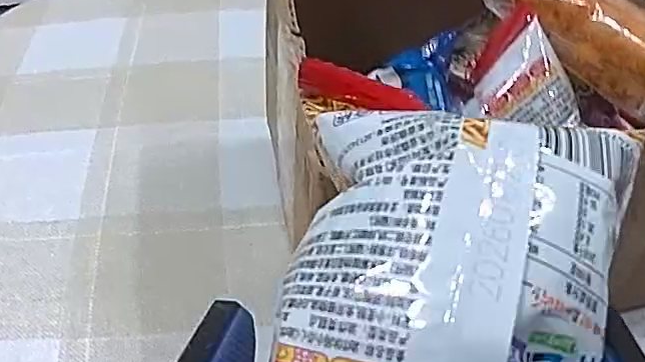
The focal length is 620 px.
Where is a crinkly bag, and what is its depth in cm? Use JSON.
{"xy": [445, 295], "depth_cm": 8.4}
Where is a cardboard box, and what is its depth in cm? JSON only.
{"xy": [340, 11], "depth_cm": 33.2}
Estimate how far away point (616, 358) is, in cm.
9.2
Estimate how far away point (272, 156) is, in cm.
37.6
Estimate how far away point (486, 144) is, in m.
0.099
